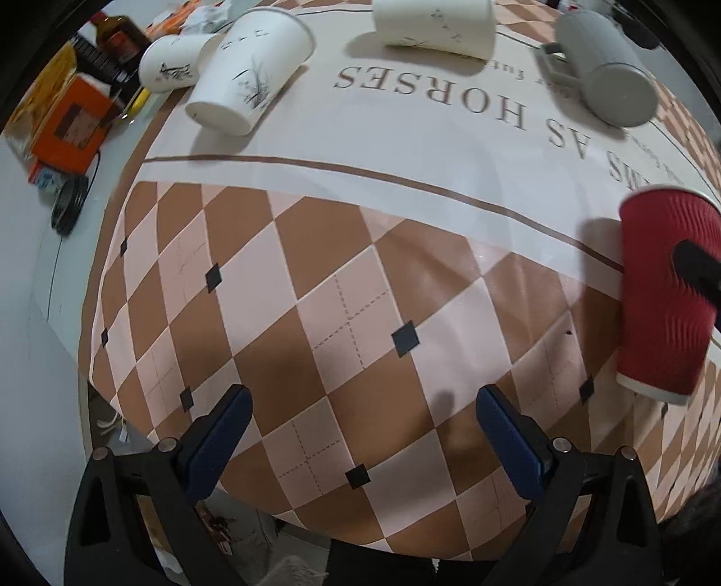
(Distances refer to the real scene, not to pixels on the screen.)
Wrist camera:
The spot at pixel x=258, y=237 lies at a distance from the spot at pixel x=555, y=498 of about seventeen centimetres.
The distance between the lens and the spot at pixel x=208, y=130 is sixteen centimetres.
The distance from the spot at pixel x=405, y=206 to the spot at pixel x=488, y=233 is five centimetres.
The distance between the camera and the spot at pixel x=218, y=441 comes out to eight centimetres.
